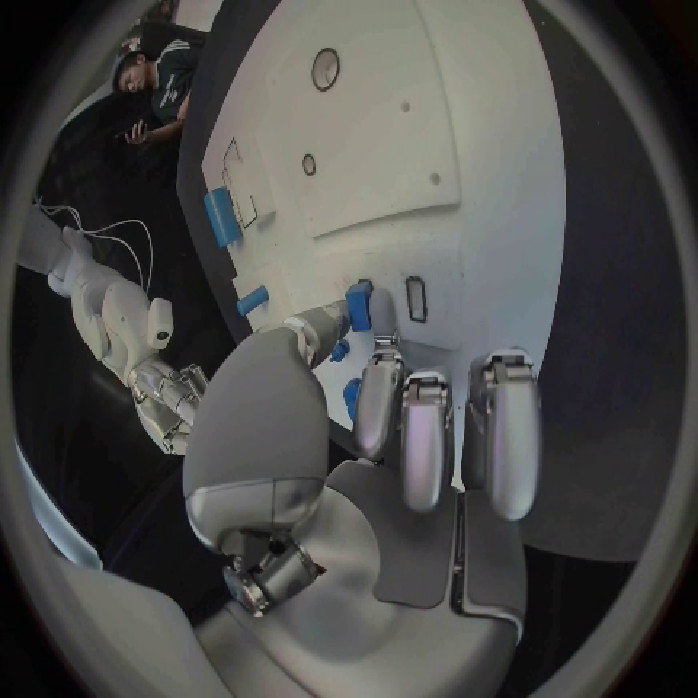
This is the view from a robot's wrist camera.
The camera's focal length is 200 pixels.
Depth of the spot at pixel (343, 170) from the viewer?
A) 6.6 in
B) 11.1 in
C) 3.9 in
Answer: C
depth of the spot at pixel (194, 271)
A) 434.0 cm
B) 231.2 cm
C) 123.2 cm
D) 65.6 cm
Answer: D
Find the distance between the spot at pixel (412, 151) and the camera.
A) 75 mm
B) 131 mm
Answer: A
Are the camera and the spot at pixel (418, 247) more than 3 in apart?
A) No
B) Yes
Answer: B
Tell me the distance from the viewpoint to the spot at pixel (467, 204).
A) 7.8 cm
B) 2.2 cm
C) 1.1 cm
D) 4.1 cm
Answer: A
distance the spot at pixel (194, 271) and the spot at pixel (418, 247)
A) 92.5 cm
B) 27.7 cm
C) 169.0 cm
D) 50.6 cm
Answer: A
